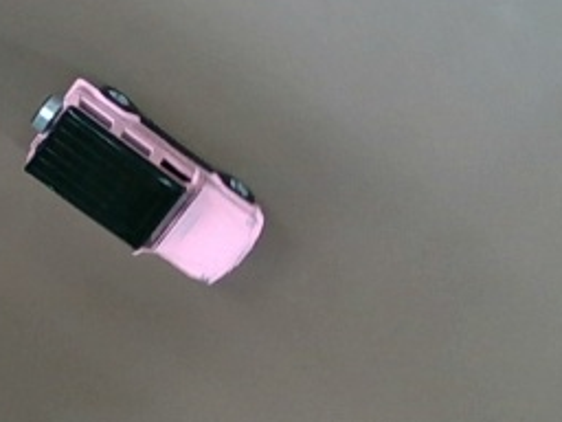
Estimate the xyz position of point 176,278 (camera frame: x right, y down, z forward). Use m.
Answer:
(-0.059, 0.037, 0.479)

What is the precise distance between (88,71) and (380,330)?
8.48 inches

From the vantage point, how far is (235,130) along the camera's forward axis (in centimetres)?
45.3

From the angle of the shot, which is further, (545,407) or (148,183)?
(545,407)

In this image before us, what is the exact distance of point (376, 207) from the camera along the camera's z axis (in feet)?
1.541

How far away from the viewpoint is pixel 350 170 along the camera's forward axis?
0.462 m

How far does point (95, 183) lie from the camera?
40.7cm

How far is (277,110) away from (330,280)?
100mm

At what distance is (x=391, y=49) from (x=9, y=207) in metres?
0.224

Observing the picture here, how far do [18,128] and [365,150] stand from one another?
18.7 centimetres

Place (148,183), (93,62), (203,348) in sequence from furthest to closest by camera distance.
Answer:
(203,348) → (93,62) → (148,183)

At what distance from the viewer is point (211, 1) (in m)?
0.430

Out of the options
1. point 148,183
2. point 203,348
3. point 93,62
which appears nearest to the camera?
point 148,183

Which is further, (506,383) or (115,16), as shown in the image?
(506,383)

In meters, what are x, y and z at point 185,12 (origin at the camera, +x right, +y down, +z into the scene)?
(-0.049, -0.103, 0.432)

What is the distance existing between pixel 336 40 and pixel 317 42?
0.010 meters

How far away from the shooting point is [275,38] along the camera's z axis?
1.438 feet

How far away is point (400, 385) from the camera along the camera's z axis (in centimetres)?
50.4

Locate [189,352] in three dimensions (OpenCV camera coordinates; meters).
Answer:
(-0.053, 0.080, 0.494)

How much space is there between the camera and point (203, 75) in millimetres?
443

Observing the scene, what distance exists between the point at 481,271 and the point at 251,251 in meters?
0.124

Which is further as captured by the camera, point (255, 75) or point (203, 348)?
point (203, 348)

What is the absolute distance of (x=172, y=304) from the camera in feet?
1.589
